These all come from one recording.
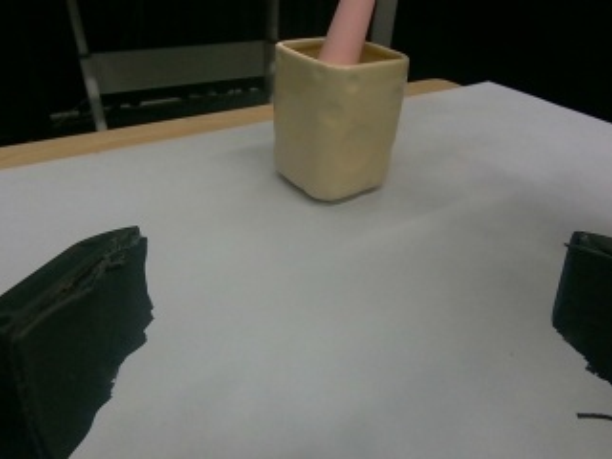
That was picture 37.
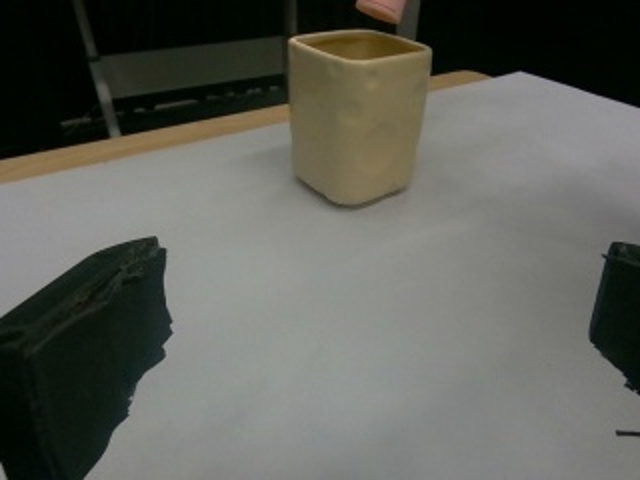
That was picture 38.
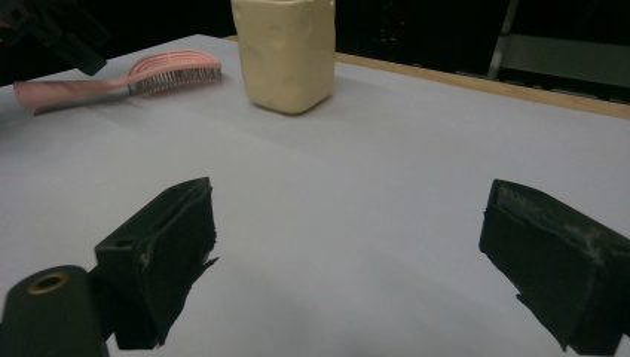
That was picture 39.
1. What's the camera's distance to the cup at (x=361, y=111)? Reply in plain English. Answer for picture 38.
Seen from the camera, the cup at (x=361, y=111) lies at a depth of 11.2 inches.
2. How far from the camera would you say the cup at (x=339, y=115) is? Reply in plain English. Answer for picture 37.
Measured from the camera, the cup at (x=339, y=115) is 11.6 inches away.
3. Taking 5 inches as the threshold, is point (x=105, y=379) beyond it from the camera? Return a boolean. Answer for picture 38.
false
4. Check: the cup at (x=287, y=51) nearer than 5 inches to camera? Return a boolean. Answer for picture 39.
false
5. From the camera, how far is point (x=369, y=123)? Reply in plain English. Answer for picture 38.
Measured from the camera, point (x=369, y=123) is 11.5 inches away.
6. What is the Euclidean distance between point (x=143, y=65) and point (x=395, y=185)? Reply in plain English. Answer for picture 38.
Between point (x=143, y=65) and point (x=395, y=185), the distance is 60.9 inches.
